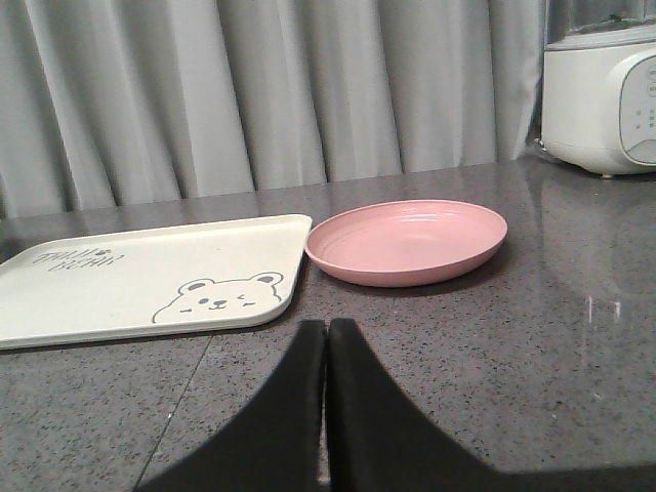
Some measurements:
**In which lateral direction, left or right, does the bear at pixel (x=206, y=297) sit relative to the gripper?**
left

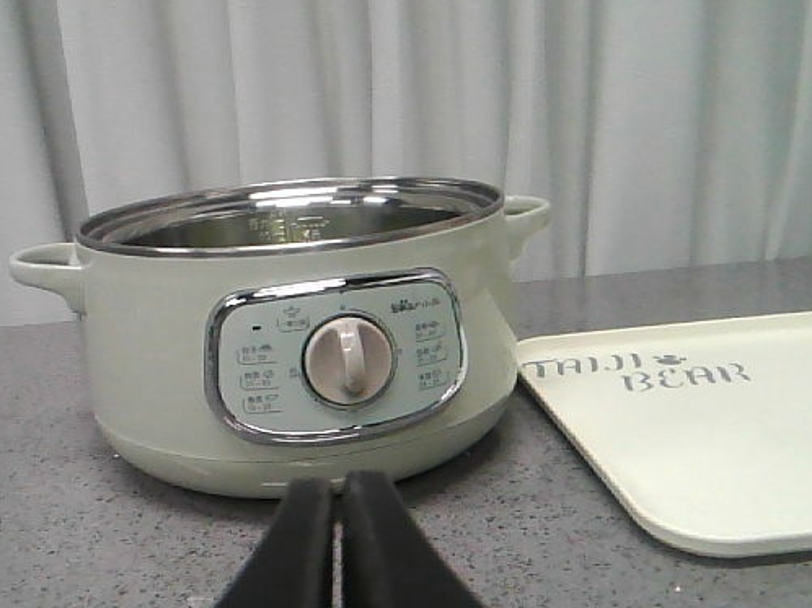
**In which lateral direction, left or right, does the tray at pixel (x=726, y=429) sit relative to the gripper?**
right

